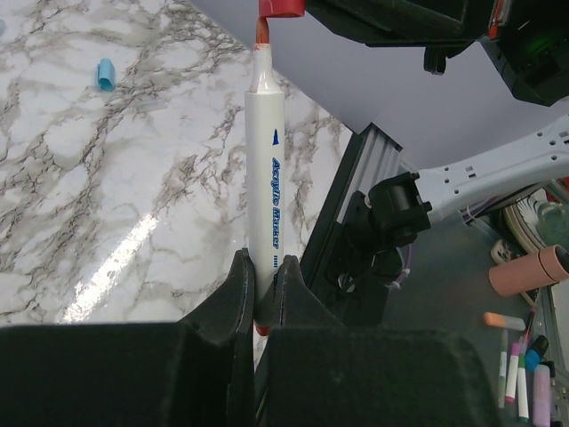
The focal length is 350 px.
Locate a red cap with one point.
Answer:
(283, 8)

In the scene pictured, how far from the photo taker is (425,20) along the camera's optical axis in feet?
0.389

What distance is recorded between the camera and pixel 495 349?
2.068 feet

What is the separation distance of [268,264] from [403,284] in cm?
51.6

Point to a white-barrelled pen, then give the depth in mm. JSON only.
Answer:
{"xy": [265, 178], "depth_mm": 112}

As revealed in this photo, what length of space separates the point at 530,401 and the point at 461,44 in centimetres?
71.1

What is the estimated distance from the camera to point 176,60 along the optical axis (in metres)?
0.564

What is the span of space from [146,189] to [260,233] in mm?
359

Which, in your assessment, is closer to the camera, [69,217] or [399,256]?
[69,217]

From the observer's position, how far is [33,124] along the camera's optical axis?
1.315 ft

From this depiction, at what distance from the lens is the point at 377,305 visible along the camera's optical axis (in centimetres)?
53.7

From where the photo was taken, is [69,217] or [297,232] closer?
[69,217]

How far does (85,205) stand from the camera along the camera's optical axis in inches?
15.32

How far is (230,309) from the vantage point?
0.086m

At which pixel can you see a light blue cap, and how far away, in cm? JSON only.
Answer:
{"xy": [106, 73], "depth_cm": 45.8}

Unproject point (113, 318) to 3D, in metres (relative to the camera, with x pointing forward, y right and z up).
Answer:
(0.352, -0.177, -0.103)

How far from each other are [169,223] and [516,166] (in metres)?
0.425

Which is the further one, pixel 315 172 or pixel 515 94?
pixel 315 172

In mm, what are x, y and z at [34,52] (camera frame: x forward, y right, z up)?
(442, -324, 211)

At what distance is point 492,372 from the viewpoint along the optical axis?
60.0cm
